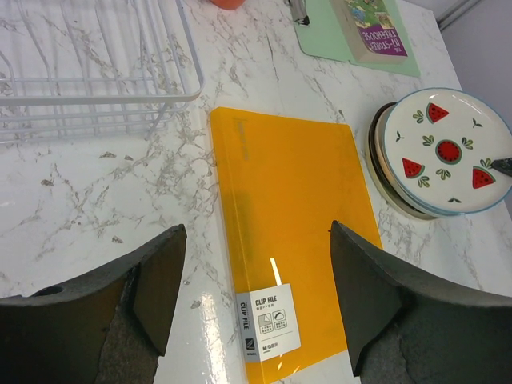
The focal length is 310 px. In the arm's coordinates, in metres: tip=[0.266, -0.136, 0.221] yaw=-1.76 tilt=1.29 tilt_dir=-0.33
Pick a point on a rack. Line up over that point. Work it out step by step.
Rack: pixel (91, 67)
Spot straight below the gripper: (172, 278)
Offset right in the picture ≈ -0.116 m
Offset up in the picture ≈ 0.225 m
Picture right, in the arm's axes = (cos(yaw), sin(yaw)) = (cos(-1.76), sin(-1.76)) = (-0.188, -0.982)
Picture up, in the arm's axes = (-sin(yaw), cos(yaw)) = (0.982, -0.188)
Move = offset right × picture right + offset up × picture up = -0.116 × (-0.188, -0.982) + 0.225 × (0.982, -0.188) = (0.243, 0.072) m
Goal = tip + move = (0.266, -0.136) + (0.243, 0.072) = (0.509, -0.064) m
Distance to move = √(0.243² + 0.072²) = 0.253 m
Lined up to begin with (within 0.02 m)? 0.253 ≥ 0.02, so no
